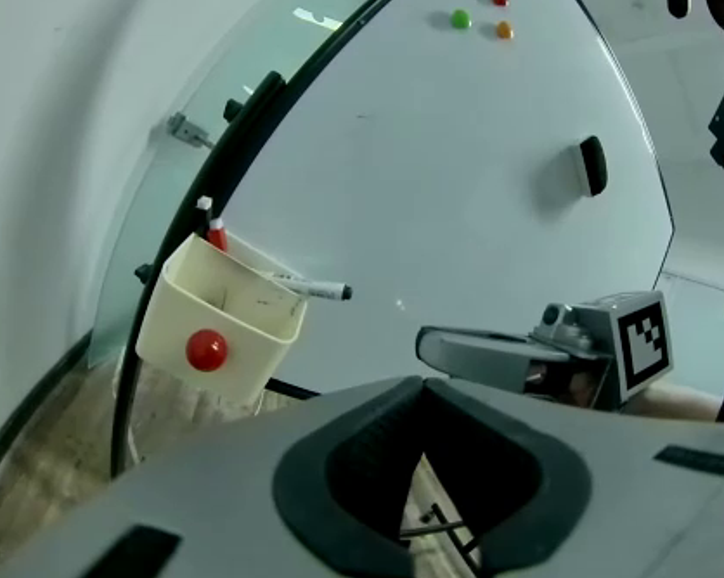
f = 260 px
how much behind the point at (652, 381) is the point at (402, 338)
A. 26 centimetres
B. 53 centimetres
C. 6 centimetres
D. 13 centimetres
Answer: A
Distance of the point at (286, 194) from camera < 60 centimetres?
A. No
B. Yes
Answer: B
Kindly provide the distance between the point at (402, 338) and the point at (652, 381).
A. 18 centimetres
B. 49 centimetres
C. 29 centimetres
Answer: C
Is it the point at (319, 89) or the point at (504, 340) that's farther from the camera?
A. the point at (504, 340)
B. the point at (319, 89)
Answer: B
